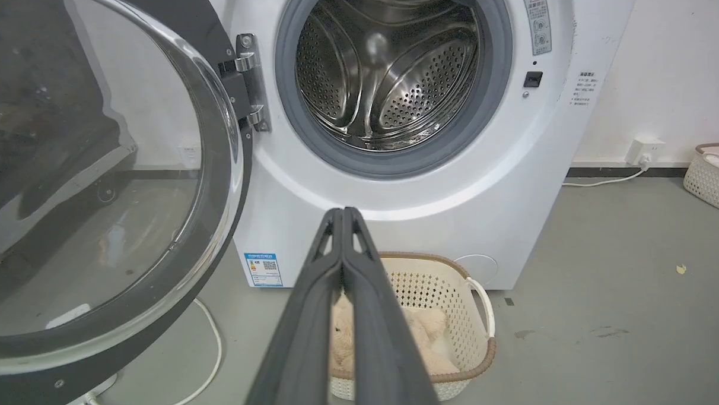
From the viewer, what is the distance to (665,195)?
99.3cm

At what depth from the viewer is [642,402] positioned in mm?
493

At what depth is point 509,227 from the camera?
55.2cm

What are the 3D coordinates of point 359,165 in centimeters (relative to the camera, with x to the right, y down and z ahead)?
(-0.2, -6.3, 50.7)

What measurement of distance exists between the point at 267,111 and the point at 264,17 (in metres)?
0.128

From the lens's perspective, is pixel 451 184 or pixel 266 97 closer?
pixel 266 97

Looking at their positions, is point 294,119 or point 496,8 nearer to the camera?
point 496,8

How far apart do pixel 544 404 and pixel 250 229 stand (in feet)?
2.029

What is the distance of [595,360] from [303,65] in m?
0.767

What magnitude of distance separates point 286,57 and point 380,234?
34.5cm

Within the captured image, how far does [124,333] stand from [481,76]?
524 millimetres

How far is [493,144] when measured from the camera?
47.7 centimetres

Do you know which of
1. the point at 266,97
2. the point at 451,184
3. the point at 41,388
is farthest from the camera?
the point at 451,184

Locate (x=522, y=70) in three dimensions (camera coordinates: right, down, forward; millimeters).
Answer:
(231, -187, 411)

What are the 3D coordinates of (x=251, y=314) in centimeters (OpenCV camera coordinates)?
(-24.3, 25.2, 64.4)

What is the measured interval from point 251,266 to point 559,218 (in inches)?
35.95

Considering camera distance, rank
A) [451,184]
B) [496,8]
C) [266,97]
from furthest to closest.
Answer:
1. [451,184]
2. [266,97]
3. [496,8]

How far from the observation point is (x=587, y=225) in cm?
88.5

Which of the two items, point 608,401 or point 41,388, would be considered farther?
point 608,401

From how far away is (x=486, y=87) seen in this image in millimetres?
427

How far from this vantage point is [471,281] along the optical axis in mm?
523

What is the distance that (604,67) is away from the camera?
388mm

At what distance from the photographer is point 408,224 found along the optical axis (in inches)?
21.65
